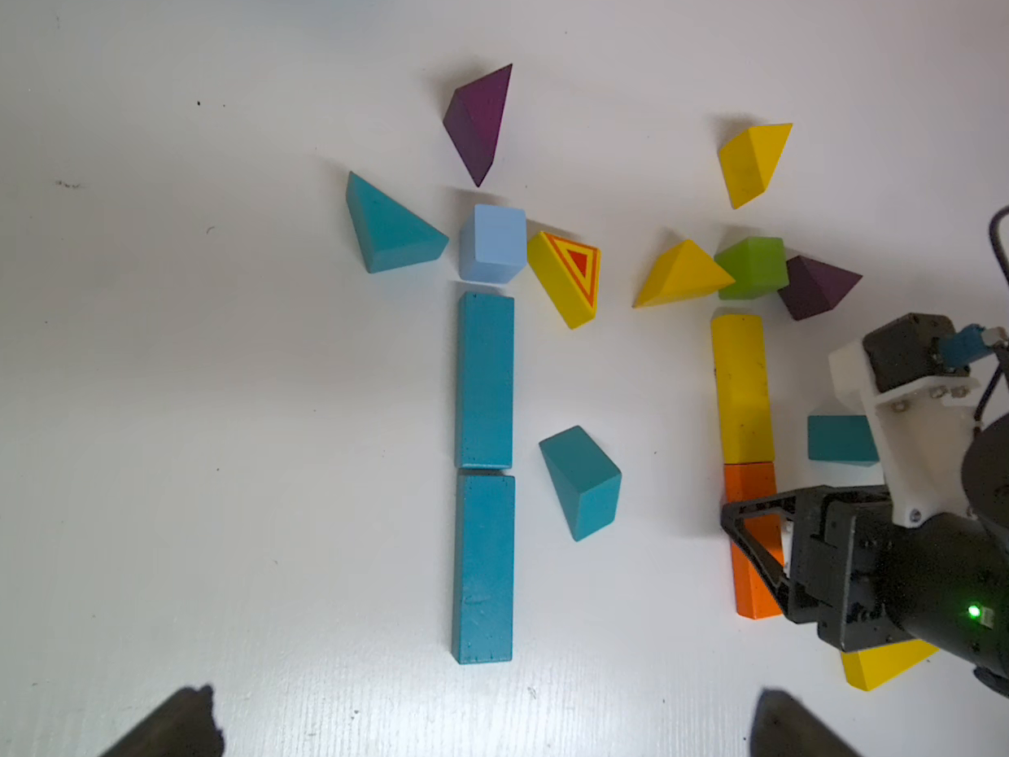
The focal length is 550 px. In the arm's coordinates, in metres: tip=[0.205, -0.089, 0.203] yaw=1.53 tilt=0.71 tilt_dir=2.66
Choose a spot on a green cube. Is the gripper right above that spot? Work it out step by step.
Green cube: pixel (753, 260)
Spot straight below the gripper: (355, 578)
Offset right in the image ~ 0.236 m
Offset up in the image ~ 0.176 m
Image right, in the arm's axes = (cos(yaw), sin(yaw)) = (cos(1.53), sin(1.53)) = (0.041, 0.999)
Image up, in the arm's axes = (-sin(yaw), cos(yaw)) = (-0.999, 0.041)
Move = offset right * image right + offset up * image up = 0.236 * (0.041, 0.999) + 0.176 * (-0.999, 0.041) = (-0.166, 0.243) m
New position = tip + move = (0.205, -0.089) + (-0.166, 0.243) = (0.039, 0.154) m
Length of the move = sqrt((-0.166)**2 + 0.243**2) = 0.294 m
Lined up (within 0.02 m)? 0.294 >= 0.02, so no
